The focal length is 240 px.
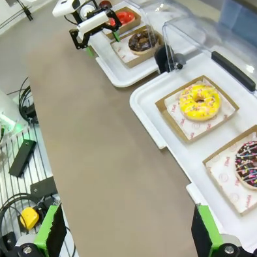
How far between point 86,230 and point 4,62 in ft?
10.947

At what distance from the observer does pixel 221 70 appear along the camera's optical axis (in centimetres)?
57.3

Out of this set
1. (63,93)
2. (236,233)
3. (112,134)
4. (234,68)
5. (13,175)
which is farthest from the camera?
(13,175)

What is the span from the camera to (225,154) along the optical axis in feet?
1.470

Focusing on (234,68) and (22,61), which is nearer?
(234,68)

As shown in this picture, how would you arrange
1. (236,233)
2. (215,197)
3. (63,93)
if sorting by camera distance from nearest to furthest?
(236,233) < (215,197) < (63,93)

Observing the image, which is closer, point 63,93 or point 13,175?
point 63,93

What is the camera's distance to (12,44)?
333.8 cm

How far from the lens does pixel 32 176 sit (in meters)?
0.766

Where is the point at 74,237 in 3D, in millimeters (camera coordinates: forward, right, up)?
(454, -113, -230)

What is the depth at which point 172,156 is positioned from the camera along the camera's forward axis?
1.613 ft

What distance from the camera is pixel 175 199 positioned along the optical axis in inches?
17.33

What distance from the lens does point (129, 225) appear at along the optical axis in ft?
1.435

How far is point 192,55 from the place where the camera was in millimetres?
600

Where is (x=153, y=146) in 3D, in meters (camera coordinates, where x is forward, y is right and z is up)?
(0.518, 0.055, -0.039)

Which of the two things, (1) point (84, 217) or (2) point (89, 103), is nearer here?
(1) point (84, 217)

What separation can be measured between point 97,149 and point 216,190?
28.7cm

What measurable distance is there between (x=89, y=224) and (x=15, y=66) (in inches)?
115.93

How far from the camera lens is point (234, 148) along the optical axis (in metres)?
0.440

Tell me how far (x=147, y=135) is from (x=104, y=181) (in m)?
0.142

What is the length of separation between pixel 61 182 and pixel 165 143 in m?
0.261

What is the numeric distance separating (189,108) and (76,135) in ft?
0.958

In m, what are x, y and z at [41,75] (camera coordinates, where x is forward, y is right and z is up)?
(0.818, -0.318, 0.197)
